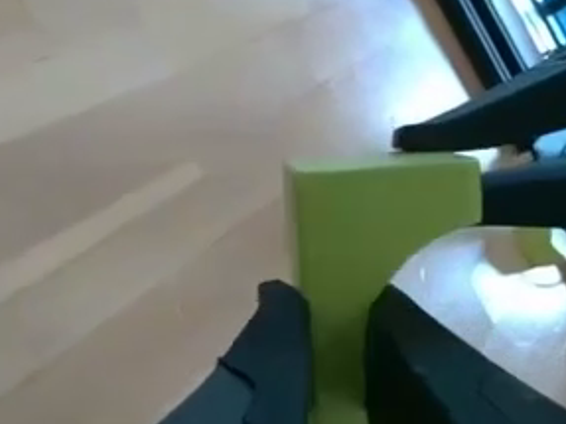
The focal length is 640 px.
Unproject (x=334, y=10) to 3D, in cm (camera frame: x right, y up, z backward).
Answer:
(3.9, 15.5, -49.3)

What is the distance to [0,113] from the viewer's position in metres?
0.285

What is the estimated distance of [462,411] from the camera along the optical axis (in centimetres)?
6.4

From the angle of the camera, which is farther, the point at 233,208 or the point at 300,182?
the point at 233,208

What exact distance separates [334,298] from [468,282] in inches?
17.48

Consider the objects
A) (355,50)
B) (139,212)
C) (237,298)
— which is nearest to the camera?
(139,212)

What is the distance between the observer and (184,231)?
0.337m

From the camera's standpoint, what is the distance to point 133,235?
0.315 meters

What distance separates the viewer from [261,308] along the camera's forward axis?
9.4 cm

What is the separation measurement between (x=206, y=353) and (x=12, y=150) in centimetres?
13.6

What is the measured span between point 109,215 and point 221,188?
0.247 ft

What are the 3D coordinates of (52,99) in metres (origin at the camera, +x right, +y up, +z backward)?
(-0.112, 0.054, -0.305)

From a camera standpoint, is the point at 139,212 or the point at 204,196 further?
the point at 204,196

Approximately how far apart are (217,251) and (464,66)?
1.260 ft

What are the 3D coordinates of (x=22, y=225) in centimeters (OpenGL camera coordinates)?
(-11.5, -0.6, -27.8)

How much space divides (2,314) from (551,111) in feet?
0.745

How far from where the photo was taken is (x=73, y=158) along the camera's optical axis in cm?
30.4

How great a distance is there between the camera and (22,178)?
284 mm

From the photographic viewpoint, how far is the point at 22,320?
0.267 metres

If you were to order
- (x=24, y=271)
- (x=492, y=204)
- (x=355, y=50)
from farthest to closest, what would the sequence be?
(x=355, y=50), (x=24, y=271), (x=492, y=204)

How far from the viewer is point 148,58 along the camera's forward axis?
13.90 inches

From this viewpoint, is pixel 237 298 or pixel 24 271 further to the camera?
pixel 237 298

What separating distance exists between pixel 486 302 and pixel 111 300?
1.113 ft
